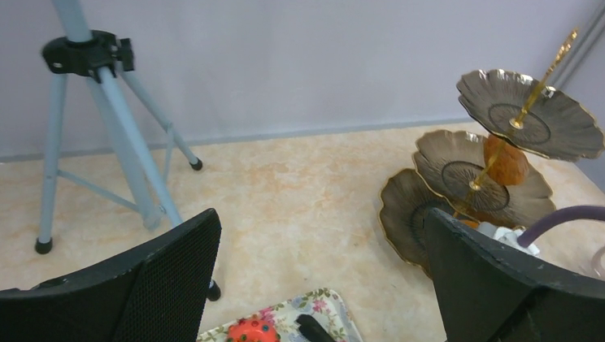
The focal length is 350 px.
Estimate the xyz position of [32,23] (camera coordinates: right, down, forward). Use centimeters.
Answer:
(-37.2, -20.5, 50.2)

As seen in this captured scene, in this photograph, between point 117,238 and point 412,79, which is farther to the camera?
point 412,79

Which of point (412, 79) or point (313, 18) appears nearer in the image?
point (313, 18)

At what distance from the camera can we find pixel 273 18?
0.575 meters

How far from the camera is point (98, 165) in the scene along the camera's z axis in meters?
0.631

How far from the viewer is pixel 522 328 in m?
0.073

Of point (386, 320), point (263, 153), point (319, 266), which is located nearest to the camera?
point (386, 320)

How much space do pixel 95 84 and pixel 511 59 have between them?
30.93 inches

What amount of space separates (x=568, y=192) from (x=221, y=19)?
0.732m

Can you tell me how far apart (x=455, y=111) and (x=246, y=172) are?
51.8cm

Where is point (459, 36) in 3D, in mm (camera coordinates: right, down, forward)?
(308, -266, 673)

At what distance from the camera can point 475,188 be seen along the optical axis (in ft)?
1.606

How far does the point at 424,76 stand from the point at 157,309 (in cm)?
73.5

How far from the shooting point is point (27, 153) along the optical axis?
0.634 metres

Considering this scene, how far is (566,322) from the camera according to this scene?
6.0cm

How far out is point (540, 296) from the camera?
0.221ft

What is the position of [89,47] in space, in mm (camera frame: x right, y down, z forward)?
(-185, -107, 313)

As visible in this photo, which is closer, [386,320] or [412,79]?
[386,320]

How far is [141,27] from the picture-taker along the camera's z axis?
1.778ft

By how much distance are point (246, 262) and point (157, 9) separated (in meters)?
0.397

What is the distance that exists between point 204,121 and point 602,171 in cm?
86.1

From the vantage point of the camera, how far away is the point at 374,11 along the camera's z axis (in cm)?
60.2

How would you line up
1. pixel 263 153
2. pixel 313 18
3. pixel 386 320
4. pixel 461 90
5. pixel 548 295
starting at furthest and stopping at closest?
pixel 263 153
pixel 313 18
pixel 386 320
pixel 461 90
pixel 548 295
